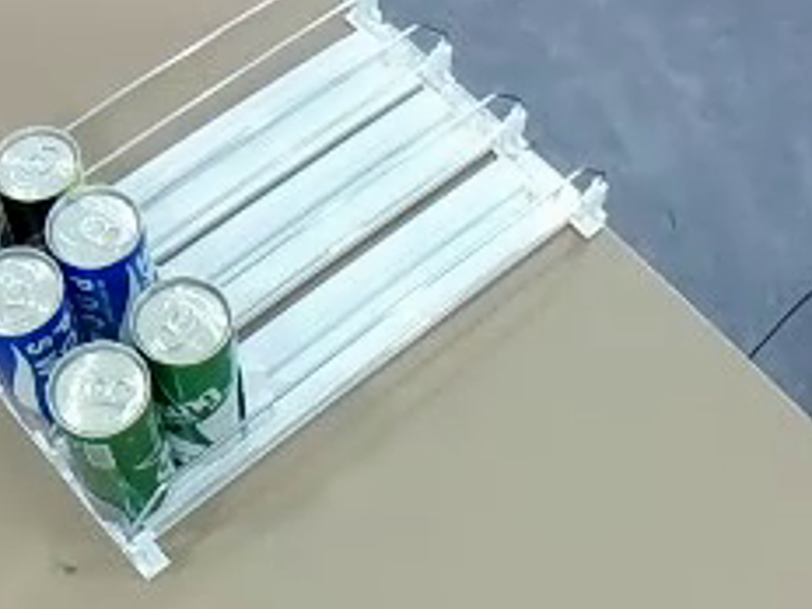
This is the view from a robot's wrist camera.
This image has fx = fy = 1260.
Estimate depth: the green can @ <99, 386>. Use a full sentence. Measured from the camera, the green can @ <99, 386> is 607 millimeters away.
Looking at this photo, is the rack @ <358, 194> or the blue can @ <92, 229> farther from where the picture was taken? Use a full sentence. Seen from the camera, of the rack @ <358, 194> and the blue can @ <92, 229> the further one is the rack.
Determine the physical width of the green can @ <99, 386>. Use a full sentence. The real-world width of the green can @ <99, 386> is close to 48 millimeters.
